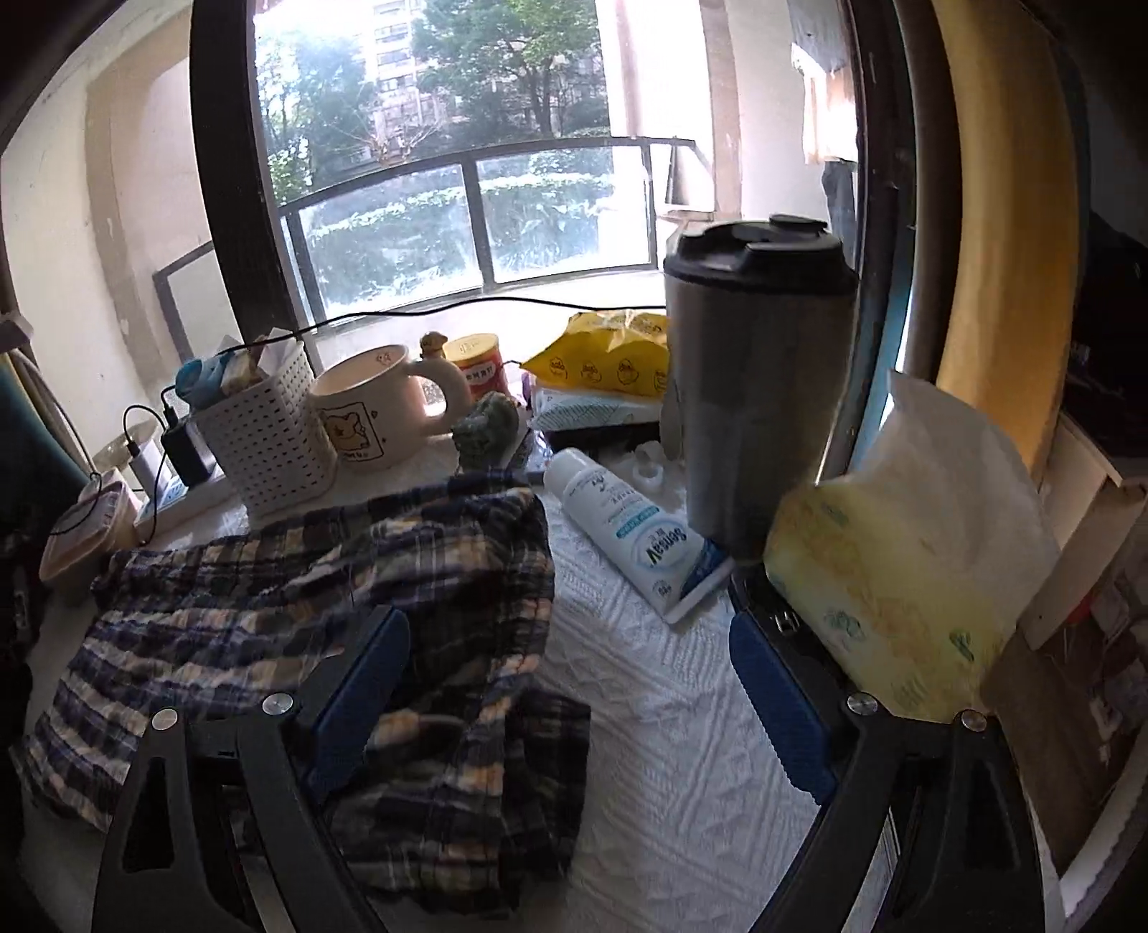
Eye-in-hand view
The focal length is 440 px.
Q1. Reading the objects left to right like words in a sentence, does the yellow tissue pack come before or after the white tube?
A1. after

Q2. Would cropping away the right half of the photo leave the steel tumbler in it?
A2. no

Q3. Could the gripper sweep through the whole right half of the photo and hit the yellow tissue pack?
A3. yes

Q4. Suppose a radar at the camera lens pinged once. Would the echo off the white tube arrive before the echo off the yellow tissue pack?
A4. no

